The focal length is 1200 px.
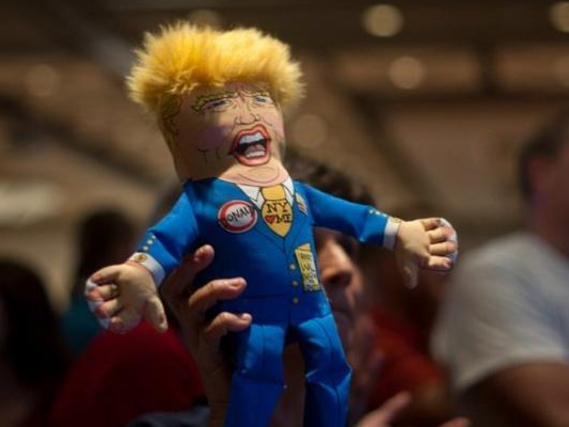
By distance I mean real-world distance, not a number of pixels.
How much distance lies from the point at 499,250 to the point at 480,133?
818cm

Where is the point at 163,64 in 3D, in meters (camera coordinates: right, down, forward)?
(-0.15, -0.19, 1.51)

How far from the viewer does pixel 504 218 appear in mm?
15669

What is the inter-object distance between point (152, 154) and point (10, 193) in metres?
3.58

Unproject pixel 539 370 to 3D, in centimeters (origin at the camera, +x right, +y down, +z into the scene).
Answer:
(59, 36, 275)

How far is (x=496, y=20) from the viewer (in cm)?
764

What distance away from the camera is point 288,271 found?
4.65 feet

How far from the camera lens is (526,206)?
11.2 feet

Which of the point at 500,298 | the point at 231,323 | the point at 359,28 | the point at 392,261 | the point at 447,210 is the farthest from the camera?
the point at 447,210

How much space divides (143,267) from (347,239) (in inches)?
26.3

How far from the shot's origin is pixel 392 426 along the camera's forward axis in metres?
3.01

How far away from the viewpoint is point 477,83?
31.3 feet

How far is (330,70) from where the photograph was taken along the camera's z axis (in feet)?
29.7

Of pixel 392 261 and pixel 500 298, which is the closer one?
pixel 500 298

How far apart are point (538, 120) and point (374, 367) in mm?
8118

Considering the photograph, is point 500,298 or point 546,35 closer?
point 500,298

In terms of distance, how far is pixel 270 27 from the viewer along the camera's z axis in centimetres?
752

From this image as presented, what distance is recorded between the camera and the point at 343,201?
152cm

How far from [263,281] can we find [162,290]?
0.59ft

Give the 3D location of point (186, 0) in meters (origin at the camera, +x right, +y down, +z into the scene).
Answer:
(-0.57, -1.24, 7.01)

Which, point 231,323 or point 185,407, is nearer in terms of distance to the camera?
point 231,323

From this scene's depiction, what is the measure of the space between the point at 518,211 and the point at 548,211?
480 inches

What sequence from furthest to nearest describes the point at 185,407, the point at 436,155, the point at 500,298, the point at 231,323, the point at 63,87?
the point at 436,155 → the point at 63,87 → the point at 500,298 → the point at 185,407 → the point at 231,323
